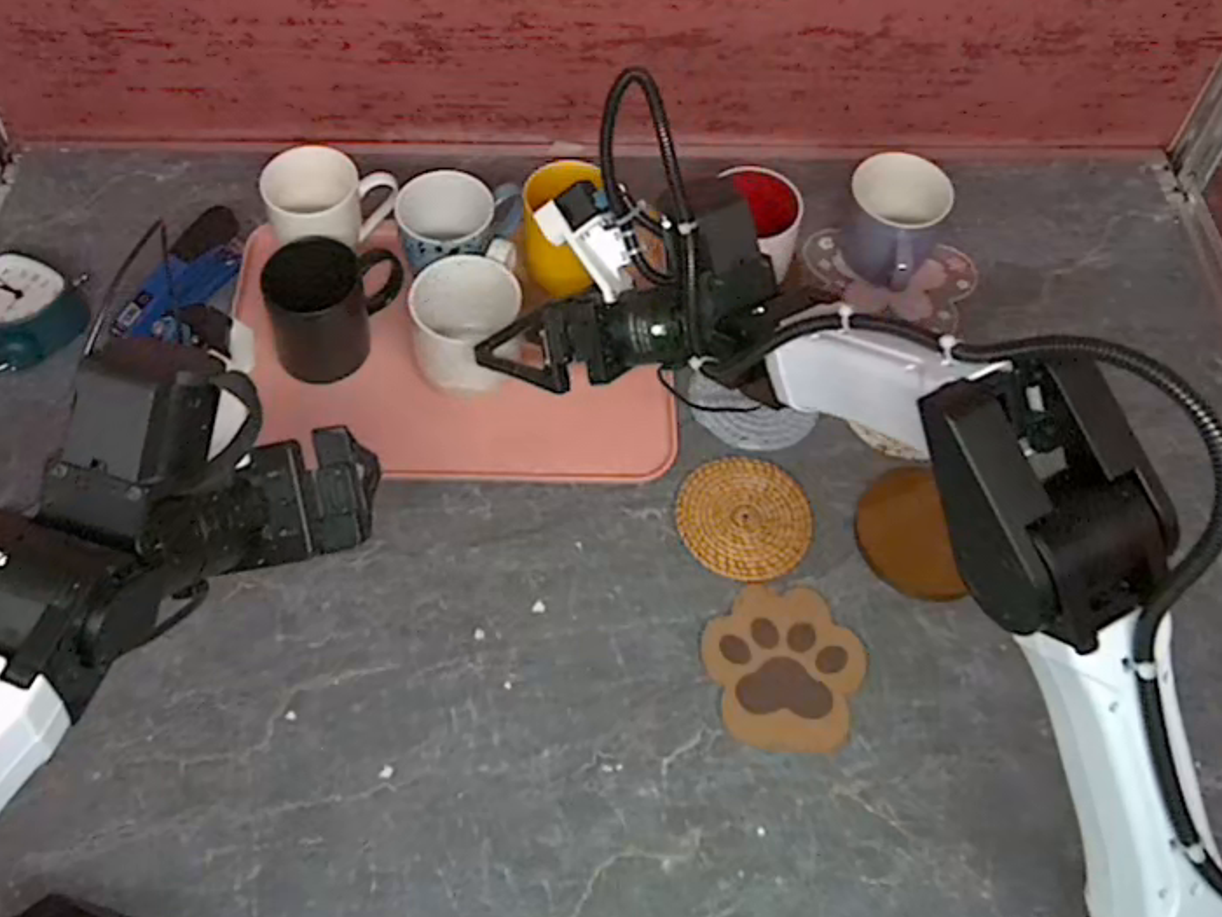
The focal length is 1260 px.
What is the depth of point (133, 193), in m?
1.218
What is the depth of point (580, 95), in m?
1.228
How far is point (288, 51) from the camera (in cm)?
118.2
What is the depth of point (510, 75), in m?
1.202
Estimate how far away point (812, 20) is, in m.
1.138
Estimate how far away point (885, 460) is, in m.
1.025
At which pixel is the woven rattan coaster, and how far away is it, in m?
(742, 519), 0.984 m
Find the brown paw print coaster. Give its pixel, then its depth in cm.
(786, 673), 91.2 cm
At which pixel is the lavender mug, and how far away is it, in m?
(898, 206), 1.133 m
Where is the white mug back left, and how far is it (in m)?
(309, 189), 1.114 m
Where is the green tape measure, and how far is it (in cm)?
(23, 310), 106.3 cm
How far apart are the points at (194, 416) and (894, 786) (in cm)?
56.7
